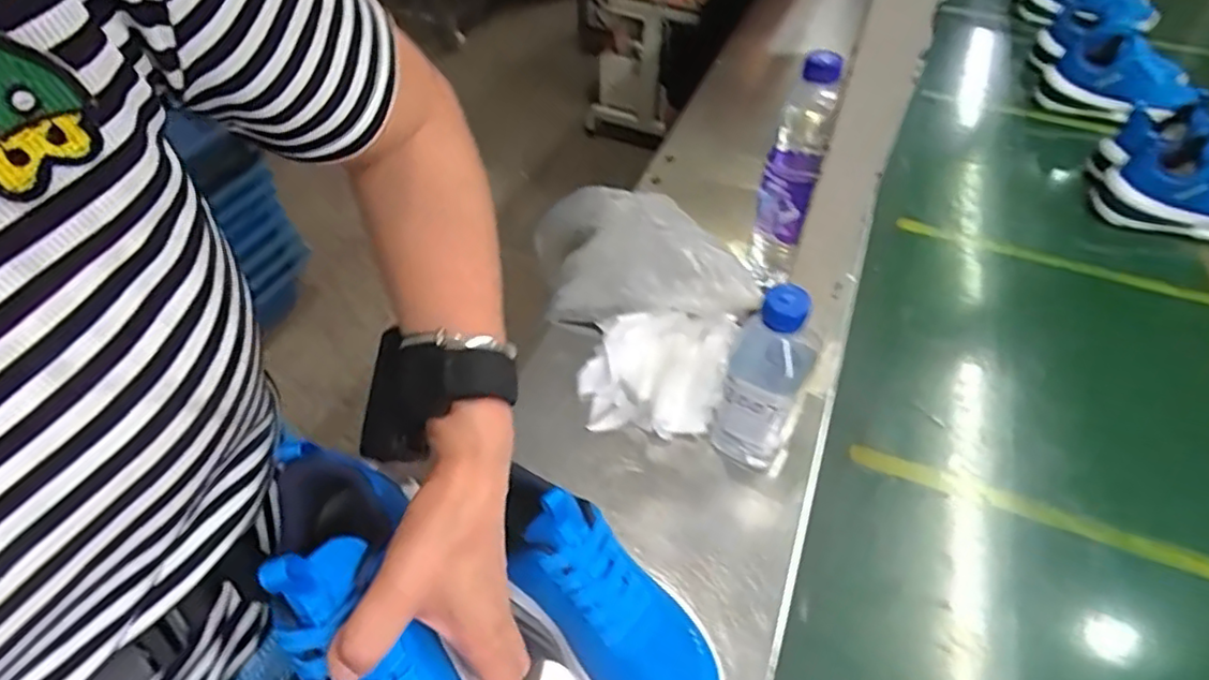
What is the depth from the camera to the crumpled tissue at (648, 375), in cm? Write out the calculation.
Edges: (577, 375), (724, 375)
Physical span parallel to the image plane ≈ 13.1 cm
Span in the image = 724 - 577 = 147 px
Focal length ≈ 690 px
Depth = focal length * physical span / span in the image = 690 * 13.1 / 147 = 61.5 cm
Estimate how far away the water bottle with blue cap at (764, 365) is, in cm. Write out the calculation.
Edges: (799, 286), (738, 464)
Physical span parallel to the image plane ≈ 14.1 cm
Span in the image = sqrt((799 - 738)^2 + (464 - 286)^2) = 188 px
Depth = focal length * physical span / span in the image = 690 * 14.1 / 188 = 51.8 cm
